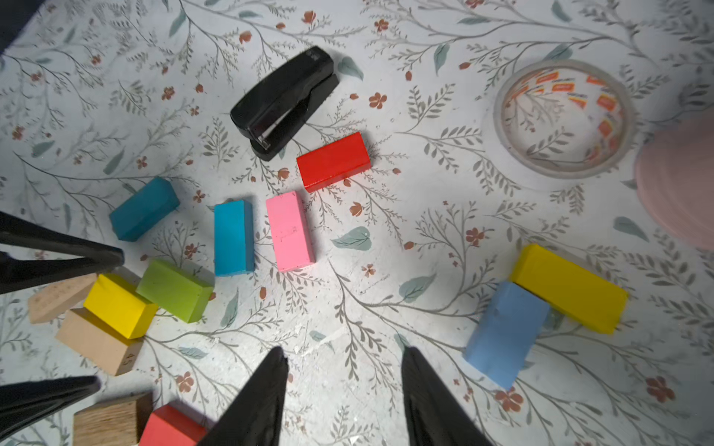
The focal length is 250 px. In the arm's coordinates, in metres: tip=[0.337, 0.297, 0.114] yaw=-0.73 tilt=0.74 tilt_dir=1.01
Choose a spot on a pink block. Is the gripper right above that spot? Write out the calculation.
Pink block: pixel (291, 242)
Where the gripper would land: (367, 326)
Offset right in the image ≈ -0.060 m
Offset up in the image ≈ 0.060 m
Image right, in the arm's axes = (cos(yaw), sin(yaw)) = (cos(-0.73), sin(-0.73)) = (0.745, -0.667)
Image up, in the arm's axes = (-sin(yaw), cos(yaw)) = (0.667, 0.745)
Move = offset right × image right + offset up × image up = -0.060 × (0.745, -0.667) + 0.060 × (0.667, 0.745) = (-0.005, 0.085) m
Target = tip + move = (0.337, 0.297) + (-0.005, 0.085) = (0.332, 0.382) m
Distance to move = √((-0.005)² + 0.085²) = 0.085 m
Lined up (within 0.02 m)? 0.085 ≥ 0.02, so no
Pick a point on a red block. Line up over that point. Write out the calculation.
Red block: pixel (338, 160)
Where the gripper would land: (367, 326)
Offset right in the image ≈ -0.022 m
Offset up in the image ≈ 0.125 m
Image right, in the arm's axes = (cos(yaw), sin(yaw)) = (cos(-0.73), sin(-0.73)) = (0.745, -0.667)
Image up, in the arm's axes = (-sin(yaw), cos(yaw)) = (0.667, 0.745)
Move = offset right × image right + offset up × image up = -0.022 × (0.745, -0.667) + 0.125 × (0.667, 0.745) = (0.067, 0.108) m
Target = tip + move = (0.337, 0.297) + (0.067, 0.108) = (0.404, 0.405) m
Distance to move = √(0.067² + 0.108²) = 0.127 m
Lined up to begin with (within 0.02 m)? 0.127 ≥ 0.02, so no
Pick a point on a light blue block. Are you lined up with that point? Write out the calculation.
Light blue block: pixel (504, 336)
Where the gripper would land: (367, 326)
Offset right in the image ≈ 0.093 m
Offset up in the image ≈ -0.002 m
Image right, in the arm's axes = (cos(yaw), sin(yaw)) = (cos(-0.73), sin(-0.73)) = (0.745, -0.667)
Image up, in the arm's axes = (-sin(yaw), cos(yaw)) = (0.667, 0.745)
Move = offset right × image right + offset up × image up = 0.093 × (0.745, -0.667) + (-0.002) × (0.667, 0.745) = (0.068, -0.064) m
Target = tip + move = (0.337, 0.297) + (0.068, -0.064) = (0.405, 0.233) m
Distance to move = √(0.068² + (-0.064)²) = 0.093 m
Lined up (within 0.02 m)? 0.093 ≥ 0.02, so no
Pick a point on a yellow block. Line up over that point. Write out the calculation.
Yellow block: pixel (581, 294)
Where the gripper would land: (367, 326)
Offset right in the image ≈ 0.144 m
Offset up in the image ≈ 0.024 m
Image right, in the arm's axes = (cos(yaw), sin(yaw)) = (cos(-0.73), sin(-0.73)) = (0.745, -0.667)
Image up, in the arm's axes = (-sin(yaw), cos(yaw)) = (0.667, 0.745)
Move = offset right × image right + offset up × image up = 0.144 × (0.745, -0.667) + 0.024 × (0.667, 0.745) = (0.123, -0.078) m
Target = tip + move = (0.337, 0.297) + (0.123, -0.078) = (0.460, 0.219) m
Distance to move = √(0.123² + (-0.078)²) = 0.146 m
Lined up to begin with (within 0.02 m)? 0.146 ≥ 0.02, so no
